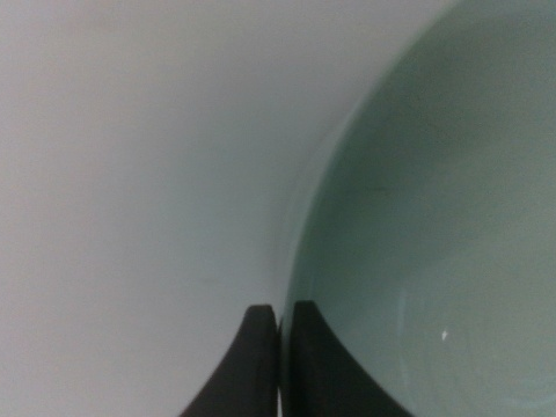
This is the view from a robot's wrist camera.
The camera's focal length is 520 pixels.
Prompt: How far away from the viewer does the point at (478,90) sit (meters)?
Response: 0.137 meters

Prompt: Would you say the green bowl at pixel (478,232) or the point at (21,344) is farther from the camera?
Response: the point at (21,344)

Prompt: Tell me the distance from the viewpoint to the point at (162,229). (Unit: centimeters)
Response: 23.1 centimeters

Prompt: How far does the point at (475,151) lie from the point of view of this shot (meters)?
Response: 0.139 meters

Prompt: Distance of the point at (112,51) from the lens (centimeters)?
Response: 23.5 centimeters

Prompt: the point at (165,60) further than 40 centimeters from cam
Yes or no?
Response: no

